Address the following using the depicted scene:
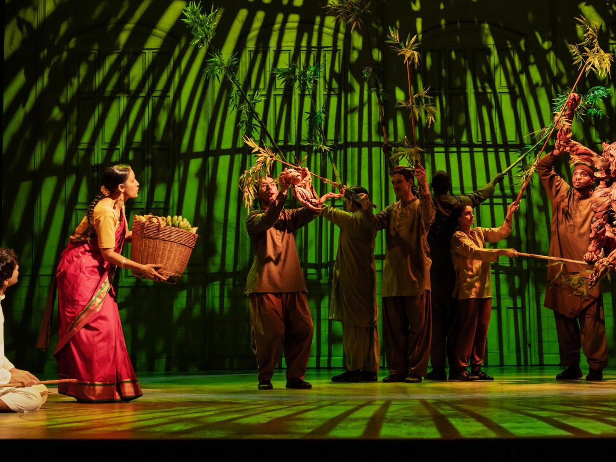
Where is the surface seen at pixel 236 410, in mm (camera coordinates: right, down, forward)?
(-320, 805, 3449)

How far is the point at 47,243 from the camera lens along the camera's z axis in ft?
26.2

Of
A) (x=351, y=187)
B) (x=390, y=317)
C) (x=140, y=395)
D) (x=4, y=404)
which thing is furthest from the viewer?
(x=351, y=187)

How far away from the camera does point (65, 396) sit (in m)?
4.57

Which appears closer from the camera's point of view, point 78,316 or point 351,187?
point 78,316

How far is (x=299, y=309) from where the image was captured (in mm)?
5263

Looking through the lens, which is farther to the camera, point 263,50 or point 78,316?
point 263,50

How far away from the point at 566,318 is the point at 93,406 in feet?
11.6

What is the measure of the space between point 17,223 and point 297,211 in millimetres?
3903

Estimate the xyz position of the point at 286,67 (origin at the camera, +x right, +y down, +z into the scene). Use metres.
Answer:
(-0.22, -1.72, 8.04)

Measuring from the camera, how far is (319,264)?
306 inches

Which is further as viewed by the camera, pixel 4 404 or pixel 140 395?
pixel 140 395

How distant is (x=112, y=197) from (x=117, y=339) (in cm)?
77

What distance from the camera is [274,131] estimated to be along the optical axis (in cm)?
801

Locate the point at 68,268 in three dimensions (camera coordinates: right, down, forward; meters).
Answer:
(-1.27, 0.20, 4.08)

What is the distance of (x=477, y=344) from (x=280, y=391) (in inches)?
71.1

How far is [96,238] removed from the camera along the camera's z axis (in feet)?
13.7

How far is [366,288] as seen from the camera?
224 inches

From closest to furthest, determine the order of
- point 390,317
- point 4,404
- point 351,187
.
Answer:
point 4,404
point 390,317
point 351,187

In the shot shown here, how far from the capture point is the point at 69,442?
2.45 metres

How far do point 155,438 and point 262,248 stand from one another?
288cm

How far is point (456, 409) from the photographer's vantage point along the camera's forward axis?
334 centimetres

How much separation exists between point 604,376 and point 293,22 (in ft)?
15.5
